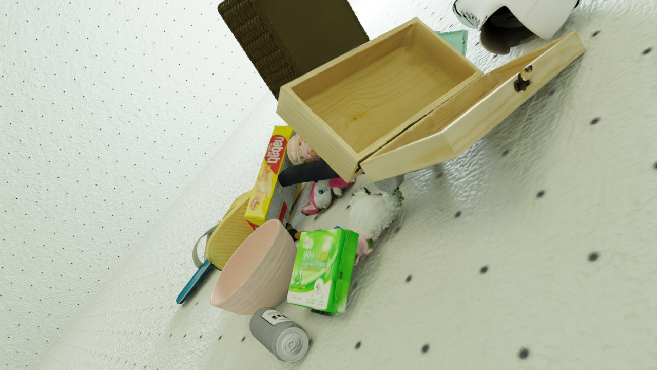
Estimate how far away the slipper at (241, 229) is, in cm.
90.6
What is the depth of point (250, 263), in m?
0.656
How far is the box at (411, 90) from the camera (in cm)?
53.2
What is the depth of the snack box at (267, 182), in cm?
85.7
